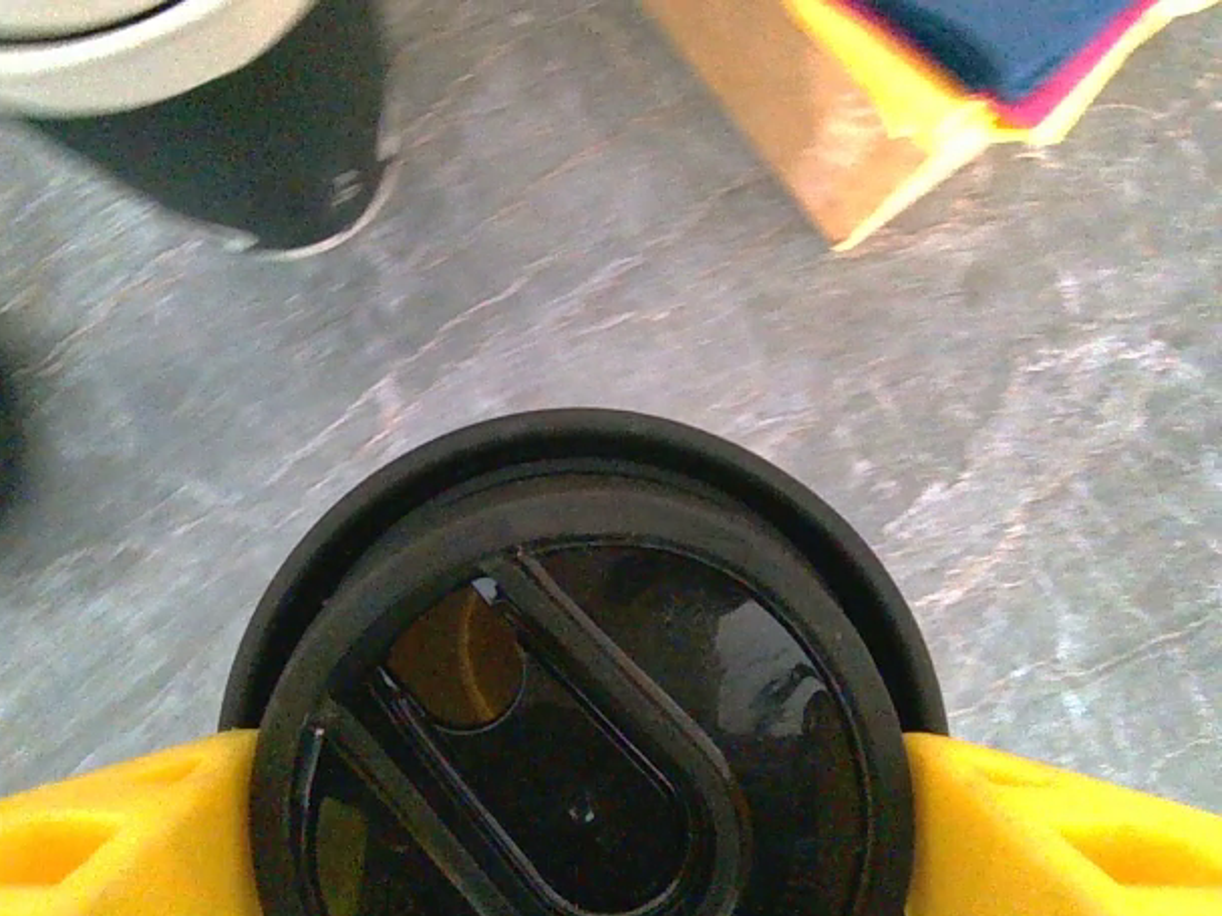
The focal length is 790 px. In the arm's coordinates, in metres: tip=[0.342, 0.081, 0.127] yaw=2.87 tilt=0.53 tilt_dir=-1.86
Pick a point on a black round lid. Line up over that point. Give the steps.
Black round lid: pixel (580, 719)
Going straight down, the gripper lands at: (589, 772)
Gap right in the picture: about 0.000 m
Gap up in the picture: about 0.009 m
Picture right, in the arm's axes = (cos(yaw), sin(yaw)) = (cos(2.87), sin(2.87)) = (-0.963, 0.268)
Picture up, in the arm's axes = (-sin(yaw), cos(yaw)) = (-0.268, -0.963)
Move = gap right * picture right + gap up * picture up = 0.000 * (-0.963, 0.268) + 0.009 * (-0.268, -0.963) = (-0.002, -0.009) m
Goal = tip + move = (0.342, 0.081) + (-0.002, -0.009) = (0.340, 0.072) m
Length of the move = sqrt((-0.002)^2 + (-0.009)^2) = 0.009 m
Lined up before the move (within 0.02 m)? 0.009 < 0.02, so yes
